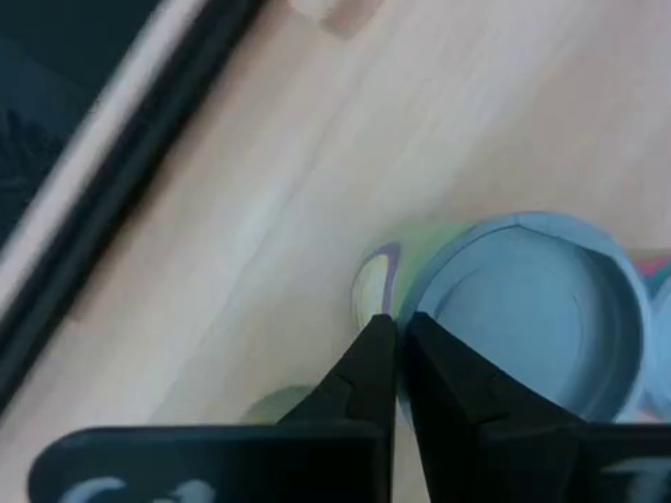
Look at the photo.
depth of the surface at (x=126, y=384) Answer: roughly 232 mm
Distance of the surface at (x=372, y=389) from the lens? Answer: roughly 68 mm
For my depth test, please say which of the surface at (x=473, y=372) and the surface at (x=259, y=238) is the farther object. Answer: the surface at (x=259, y=238)
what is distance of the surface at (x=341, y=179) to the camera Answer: roughly 196 mm
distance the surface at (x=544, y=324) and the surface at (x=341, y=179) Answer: roughly 110 mm
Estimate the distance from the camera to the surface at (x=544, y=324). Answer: roughly 112 mm
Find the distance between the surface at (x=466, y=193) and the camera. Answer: roughly 191 mm
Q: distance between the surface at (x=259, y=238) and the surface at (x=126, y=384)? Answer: roughly 101 mm
